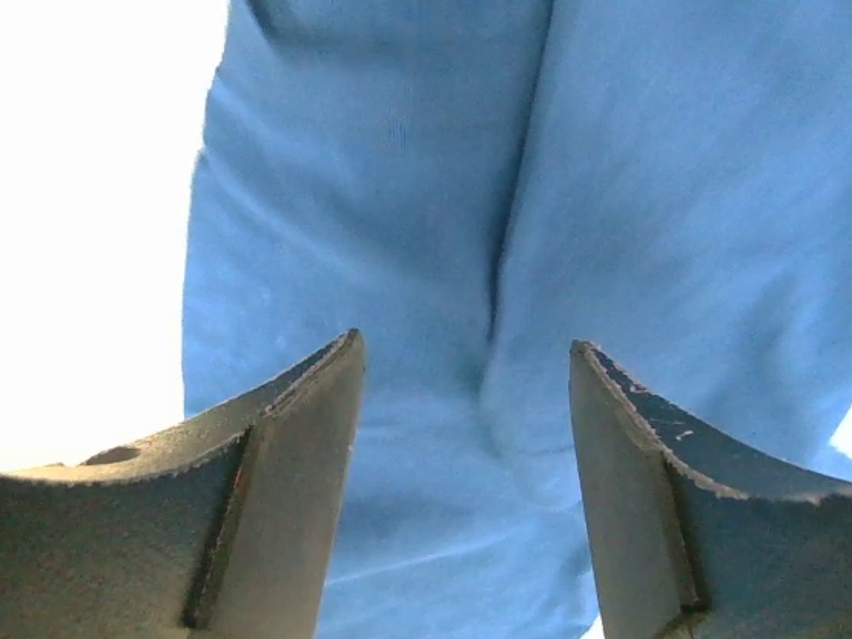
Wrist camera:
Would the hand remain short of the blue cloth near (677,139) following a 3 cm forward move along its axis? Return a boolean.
True
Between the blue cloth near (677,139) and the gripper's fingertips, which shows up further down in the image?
The gripper's fingertips
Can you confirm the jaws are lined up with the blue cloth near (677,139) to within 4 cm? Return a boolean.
False
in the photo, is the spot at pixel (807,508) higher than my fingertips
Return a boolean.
False
